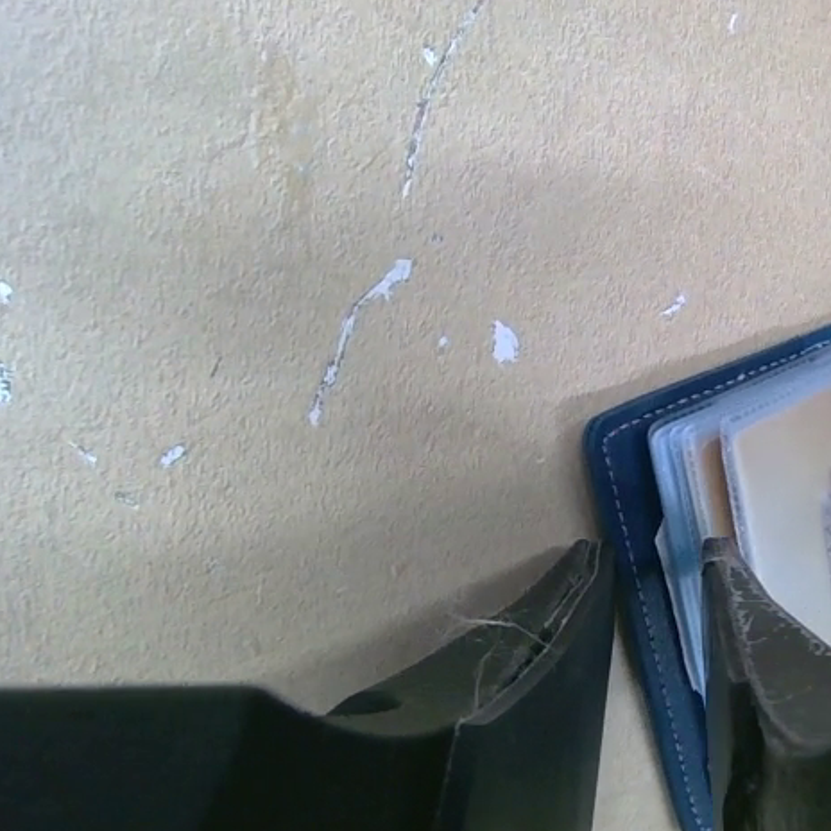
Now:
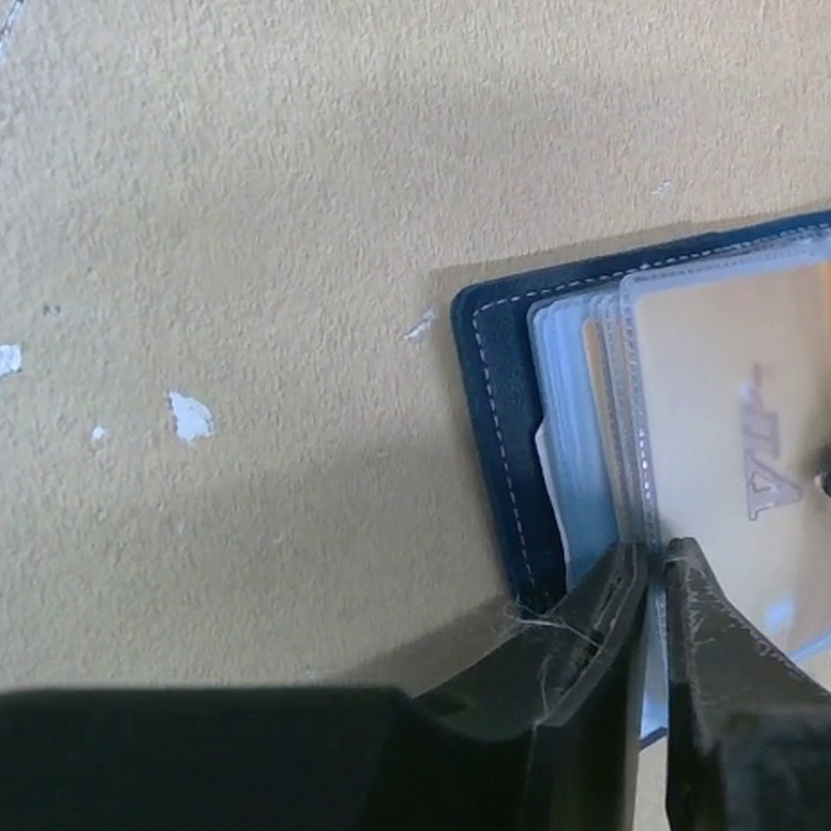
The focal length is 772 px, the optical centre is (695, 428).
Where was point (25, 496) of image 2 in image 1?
[386, 380]
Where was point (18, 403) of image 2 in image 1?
[400, 306]
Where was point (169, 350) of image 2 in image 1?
[503, 286]
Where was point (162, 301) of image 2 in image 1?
[507, 247]
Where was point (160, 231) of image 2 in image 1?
[518, 194]
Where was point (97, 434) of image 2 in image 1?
[442, 342]
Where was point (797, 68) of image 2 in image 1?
out of view
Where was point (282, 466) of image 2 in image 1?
[556, 399]
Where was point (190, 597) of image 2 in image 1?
[471, 493]
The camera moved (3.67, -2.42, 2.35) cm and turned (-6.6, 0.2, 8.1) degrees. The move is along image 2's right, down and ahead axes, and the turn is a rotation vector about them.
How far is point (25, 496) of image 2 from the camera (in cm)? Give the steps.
Same point in image 1: (386, 380)
Lens distortion: too large to triangulate
Depth by eye ≈ 10.2 cm
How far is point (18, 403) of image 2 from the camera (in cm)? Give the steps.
Same point in image 1: (400, 306)
Lens distortion: too large to triangulate
Depth by eye ≈ 10.0 cm
